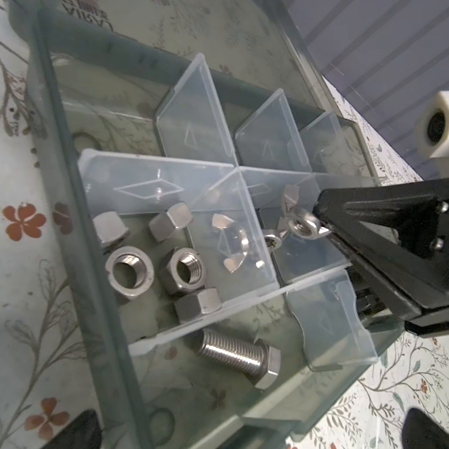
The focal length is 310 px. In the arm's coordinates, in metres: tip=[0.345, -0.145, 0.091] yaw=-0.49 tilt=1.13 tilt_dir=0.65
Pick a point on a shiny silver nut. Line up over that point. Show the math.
Shiny silver nut: pixel (176, 217)
Going straight down, the gripper lands at: (148, 425)
Error right in the picture ≈ -0.012 m (measured in the arm's xy plane; from this camera angle, the point appears right of the landing spot)
Error up in the picture ≈ 0.091 m
Picture right, in the arm's axes = (cos(yaw), sin(yaw)) = (cos(-0.49), sin(-0.49)) = (0.882, -0.471)
Picture up, in the arm's axes = (-sin(yaw), cos(yaw)) = (0.471, 0.882)
Move = error right × picture right + error up × picture up = -0.012 × (0.882, -0.471) + 0.091 × (0.471, 0.882) = (0.032, 0.086) m
Goal = tip + move = (0.345, -0.145) + (0.032, 0.086) = (0.377, -0.059) m
Distance to move = √(0.032² + 0.086²) = 0.092 m
Lined up before moving (within 0.02 m)? 0.092 ≥ 0.02, so no
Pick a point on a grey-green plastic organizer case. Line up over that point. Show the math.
Grey-green plastic organizer case: pixel (191, 447)
Going straight down, the gripper lands at: (148, 425)
Error right in the picture ≈ 0.025 m
Error up in the picture ≈ -0.009 m
Picture right, in the arm's axes = (cos(yaw), sin(yaw)) = (cos(-0.49), sin(-0.49)) = (0.882, -0.471)
Picture up, in the arm's axes = (-sin(yaw), cos(yaw)) = (0.471, 0.882)
Move = error right × picture right + error up × picture up = 0.025 × (0.882, -0.471) + (-0.009) × (0.471, 0.882) = (0.018, -0.020) m
Goal = tip + move = (0.345, -0.145) + (0.018, -0.020) = (0.363, -0.165) m
Distance to move = √(0.018² + (-0.020)²) = 0.027 m
Lined up before moving (within 0.02 m)? 0.027 ≥ 0.02, so no
